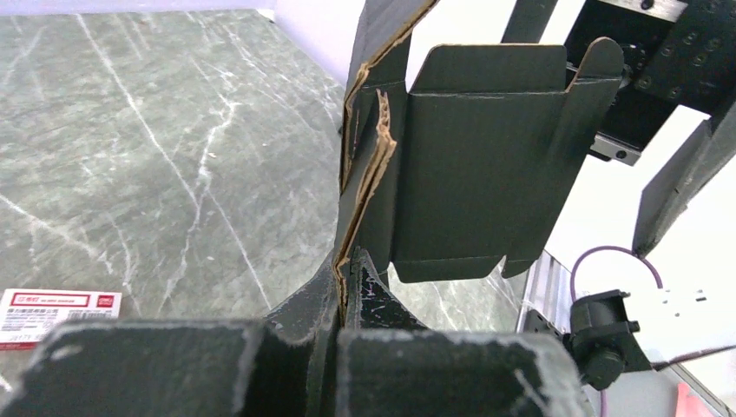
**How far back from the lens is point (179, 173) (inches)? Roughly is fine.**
About 16 in

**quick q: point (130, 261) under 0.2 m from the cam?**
No

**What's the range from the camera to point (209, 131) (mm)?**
About 463 mm

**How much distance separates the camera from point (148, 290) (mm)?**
About 316 mm

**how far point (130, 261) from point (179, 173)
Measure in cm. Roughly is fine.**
About 12 cm

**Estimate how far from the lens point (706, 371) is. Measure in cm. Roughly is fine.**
About 74 cm

